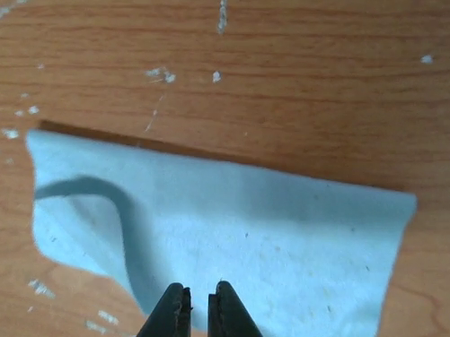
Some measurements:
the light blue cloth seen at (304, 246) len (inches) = 5.6
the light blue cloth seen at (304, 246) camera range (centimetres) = 12.7
